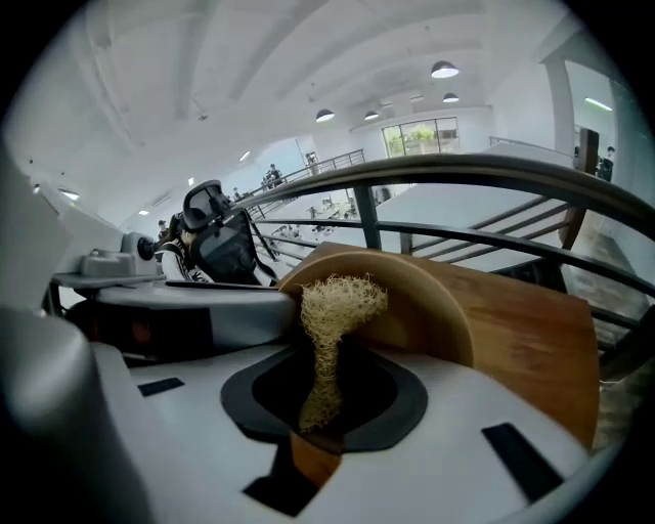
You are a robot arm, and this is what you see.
Which one's further back, the spot at (x=258, y=270) or the loofah scrubber at (x=338, y=302)?
=> The spot at (x=258, y=270).
What's the camera depth reading for the spot at (x=233, y=337)?
=> 6.1 cm.
Estimate the camera's range to the spot at (x=367, y=208).
=> 55.4 cm.
Tell which is farther away: the spot at (x=455, y=211) or the spot at (x=362, y=303).
=> The spot at (x=455, y=211).
The spot at (x=354, y=287) is how far from the camera?
=> 9.7 cm.
The spot at (x=367, y=208) from the loofah scrubber at (x=338, y=302), distance?
=> 53.4 cm.
What is the Euclidean distance between the spot at (x=354, y=287) and the spot at (x=455, y=211)?
=> 205.8 cm.
